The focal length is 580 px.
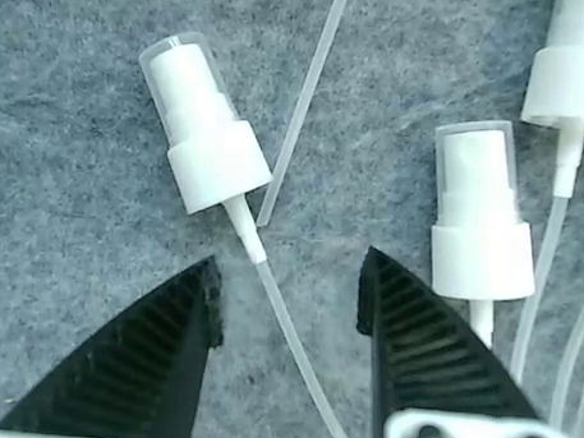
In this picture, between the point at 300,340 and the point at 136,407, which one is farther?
the point at 300,340

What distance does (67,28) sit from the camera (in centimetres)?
14.4

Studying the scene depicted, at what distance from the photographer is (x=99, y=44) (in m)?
0.145

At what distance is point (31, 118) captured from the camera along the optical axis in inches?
5.79

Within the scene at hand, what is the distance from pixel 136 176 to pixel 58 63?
3.6cm

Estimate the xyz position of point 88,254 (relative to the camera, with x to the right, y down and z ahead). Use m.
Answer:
(-0.055, 0.010, 0.153)

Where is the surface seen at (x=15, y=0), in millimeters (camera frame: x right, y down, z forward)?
(-71, -57, 143)

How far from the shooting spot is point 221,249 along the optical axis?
0.505 ft

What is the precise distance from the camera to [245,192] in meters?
0.135

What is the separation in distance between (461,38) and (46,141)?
110 mm

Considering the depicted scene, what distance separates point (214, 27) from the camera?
0.476 ft

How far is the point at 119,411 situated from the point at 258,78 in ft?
0.299

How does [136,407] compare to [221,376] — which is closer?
[136,407]

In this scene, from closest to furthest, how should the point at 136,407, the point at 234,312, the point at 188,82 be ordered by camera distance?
the point at 136,407, the point at 188,82, the point at 234,312

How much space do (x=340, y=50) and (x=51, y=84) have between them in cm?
7.6

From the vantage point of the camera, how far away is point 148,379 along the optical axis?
0.310ft

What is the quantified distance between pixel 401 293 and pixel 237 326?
2.14 inches

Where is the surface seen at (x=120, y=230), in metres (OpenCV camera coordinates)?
(-0.046, 0.003, 0.152)

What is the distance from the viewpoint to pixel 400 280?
4.87 inches

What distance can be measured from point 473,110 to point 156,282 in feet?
0.309

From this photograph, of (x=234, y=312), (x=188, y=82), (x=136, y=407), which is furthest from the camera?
(x=234, y=312)

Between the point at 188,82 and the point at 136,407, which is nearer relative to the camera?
the point at 136,407

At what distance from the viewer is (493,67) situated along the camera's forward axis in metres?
0.149
